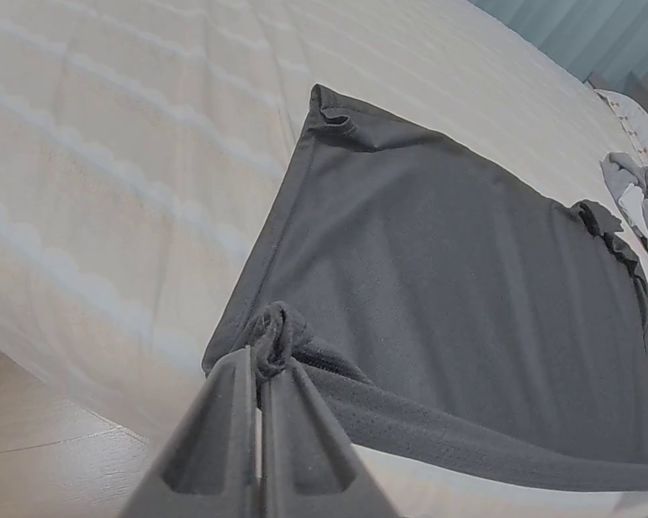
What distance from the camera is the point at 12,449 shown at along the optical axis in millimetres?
378

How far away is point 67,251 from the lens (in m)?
0.169

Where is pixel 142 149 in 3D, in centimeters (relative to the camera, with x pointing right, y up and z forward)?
(-12.9, 7.5, 21.5)

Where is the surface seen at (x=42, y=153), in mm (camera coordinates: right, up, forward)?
(-189, 64, 177)

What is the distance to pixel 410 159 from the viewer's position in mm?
338

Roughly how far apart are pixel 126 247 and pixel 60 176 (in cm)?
6.9

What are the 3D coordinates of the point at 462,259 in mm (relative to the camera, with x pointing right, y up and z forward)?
(122, -3, 305)

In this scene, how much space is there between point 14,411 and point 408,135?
0.679 meters

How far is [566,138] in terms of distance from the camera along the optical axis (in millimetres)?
646

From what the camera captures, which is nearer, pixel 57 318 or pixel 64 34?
pixel 57 318

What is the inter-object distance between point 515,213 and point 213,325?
1.160 ft

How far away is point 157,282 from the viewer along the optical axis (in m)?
0.189

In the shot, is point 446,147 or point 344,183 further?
point 446,147

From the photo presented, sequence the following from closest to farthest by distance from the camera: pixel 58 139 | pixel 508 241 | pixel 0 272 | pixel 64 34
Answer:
pixel 0 272
pixel 58 139
pixel 64 34
pixel 508 241

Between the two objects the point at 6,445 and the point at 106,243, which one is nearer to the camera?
the point at 106,243

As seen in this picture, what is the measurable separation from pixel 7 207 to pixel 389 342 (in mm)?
262

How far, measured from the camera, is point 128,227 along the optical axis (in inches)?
7.54

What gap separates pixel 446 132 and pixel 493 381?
11.43 inches

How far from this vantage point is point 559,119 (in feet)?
2.276

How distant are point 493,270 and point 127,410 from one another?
0.324 meters

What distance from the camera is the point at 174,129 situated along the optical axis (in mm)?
235

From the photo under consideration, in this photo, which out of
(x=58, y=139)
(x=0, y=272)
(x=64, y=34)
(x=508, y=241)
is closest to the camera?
(x=0, y=272)

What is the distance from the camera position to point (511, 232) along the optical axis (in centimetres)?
36.3
